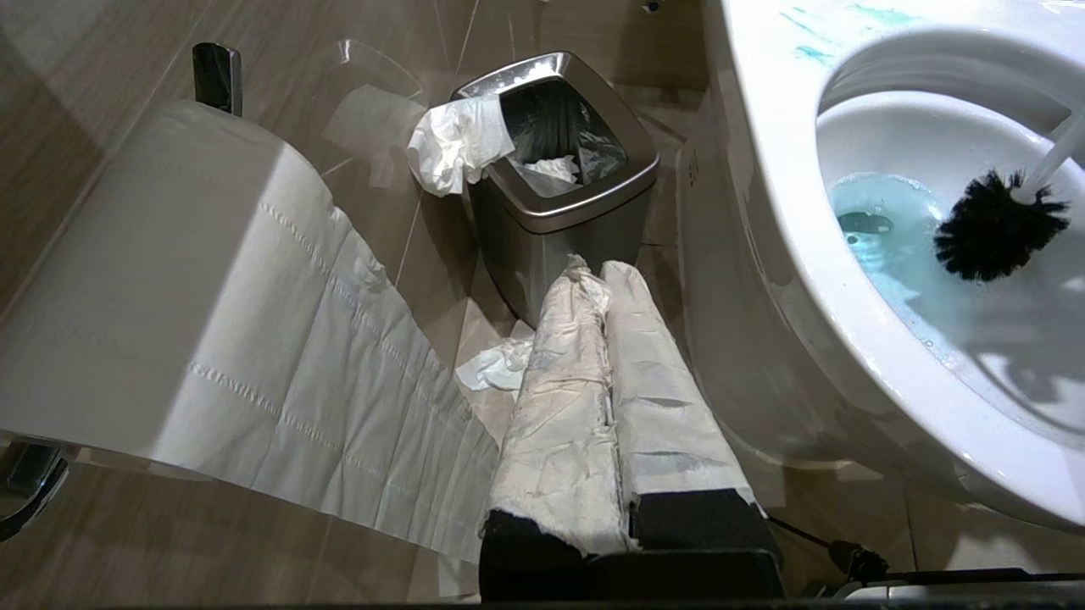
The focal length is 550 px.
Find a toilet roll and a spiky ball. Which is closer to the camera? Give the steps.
Toilet roll: at (169, 279), depth: about 14.9 cm
Spiky ball: at (996, 224), depth: about 50.2 cm
Comparison: 14.9 < 50.2
Closer: toilet roll
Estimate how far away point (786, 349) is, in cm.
43.1
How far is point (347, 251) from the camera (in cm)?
21.4
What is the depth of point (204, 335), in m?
0.151
